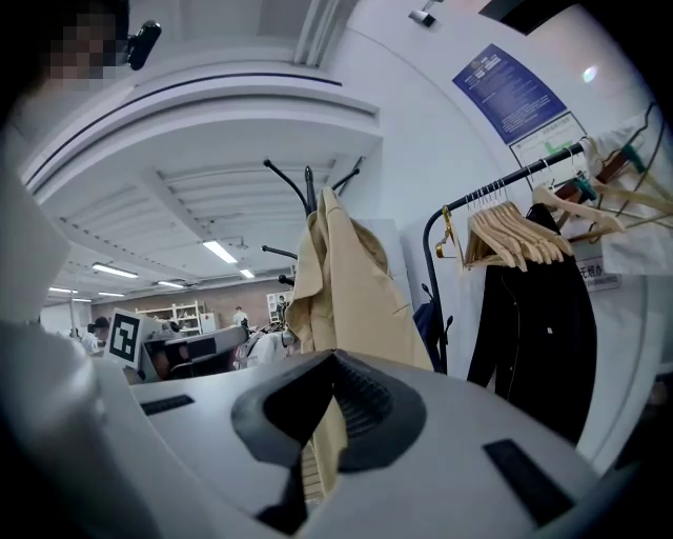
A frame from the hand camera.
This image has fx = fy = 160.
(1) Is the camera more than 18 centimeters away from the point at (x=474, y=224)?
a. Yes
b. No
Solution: a.
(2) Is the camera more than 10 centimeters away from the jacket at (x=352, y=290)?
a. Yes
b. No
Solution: a.
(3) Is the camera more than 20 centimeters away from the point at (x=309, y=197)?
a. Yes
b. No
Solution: a.
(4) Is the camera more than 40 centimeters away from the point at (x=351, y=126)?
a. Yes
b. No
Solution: a.
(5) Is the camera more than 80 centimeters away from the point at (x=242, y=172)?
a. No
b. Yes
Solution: b.
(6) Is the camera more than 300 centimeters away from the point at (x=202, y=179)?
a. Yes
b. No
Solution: b.
